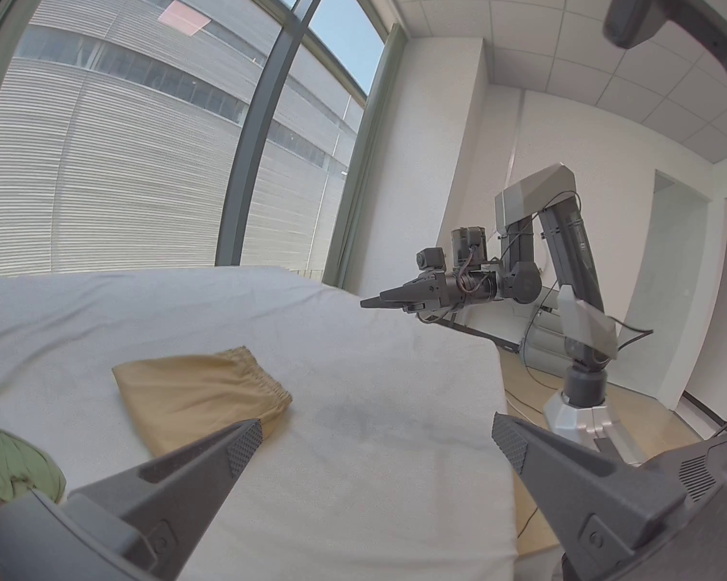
Query: Tell me the distance from the viewpoint to the spot at (431,392). Measure in centimeters.
Result: 58 centimetres.
Query: How much deeper does the spot at (507,149) sit in the image than the spot at (456,492) in centimeters?
Result: 193 centimetres.
Query: Is the spot at (443,197) farther from the camera than the spot at (183,177), or is it the other way around?
Result: The spot at (443,197).
